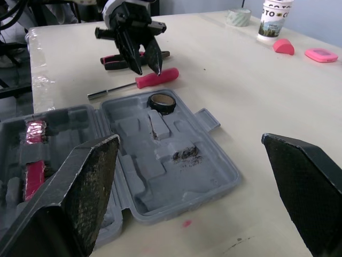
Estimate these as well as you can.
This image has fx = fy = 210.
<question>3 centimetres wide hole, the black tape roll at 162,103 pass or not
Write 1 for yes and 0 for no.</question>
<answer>0</answer>
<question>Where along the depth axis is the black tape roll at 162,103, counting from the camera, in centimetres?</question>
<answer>Around 32.6 centimetres.</answer>
